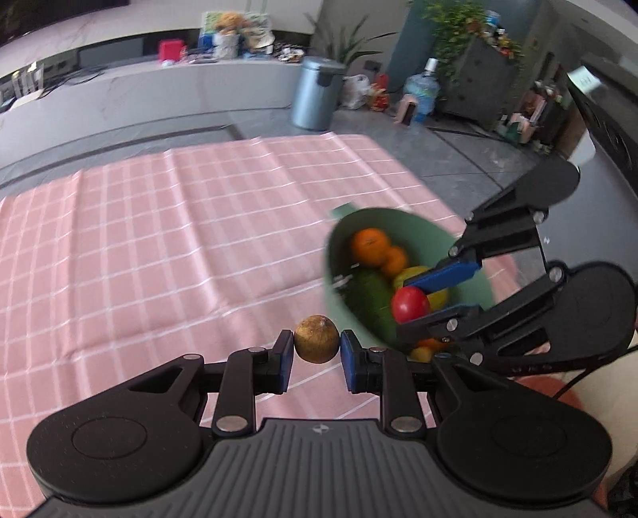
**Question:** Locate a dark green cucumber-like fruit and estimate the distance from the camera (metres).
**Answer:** x=370, y=299, 0.287 meters

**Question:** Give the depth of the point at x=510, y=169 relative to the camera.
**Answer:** 2.157 meters.

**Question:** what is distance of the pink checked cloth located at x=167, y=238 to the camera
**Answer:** 0.333 meters.

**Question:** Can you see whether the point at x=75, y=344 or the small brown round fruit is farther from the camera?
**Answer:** It's the point at x=75, y=344.

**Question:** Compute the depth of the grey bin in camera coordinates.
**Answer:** Looks like 1.374 meters.

